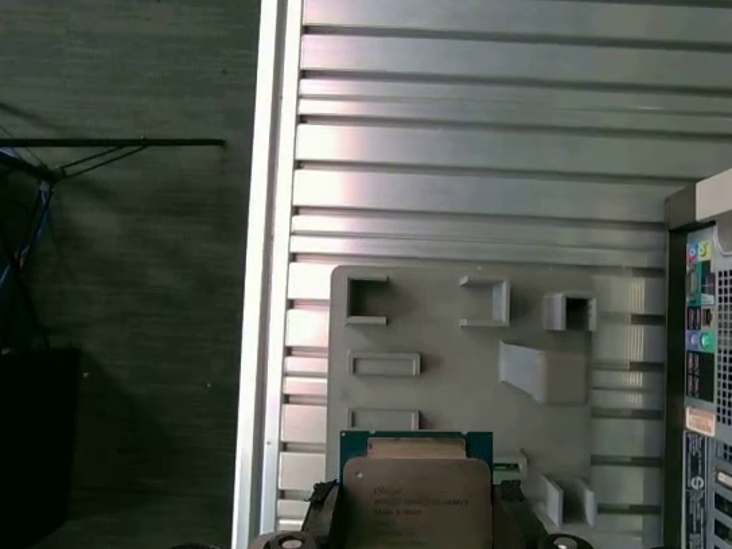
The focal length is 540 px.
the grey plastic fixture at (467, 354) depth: 436 millimeters.
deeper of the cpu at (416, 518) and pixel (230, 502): Pixel (230, 502).
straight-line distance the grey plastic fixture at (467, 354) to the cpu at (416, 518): 295 millimeters.
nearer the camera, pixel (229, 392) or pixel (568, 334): Pixel (568, 334).
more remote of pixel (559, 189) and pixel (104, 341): Pixel (104, 341).
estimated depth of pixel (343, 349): 440 millimeters.
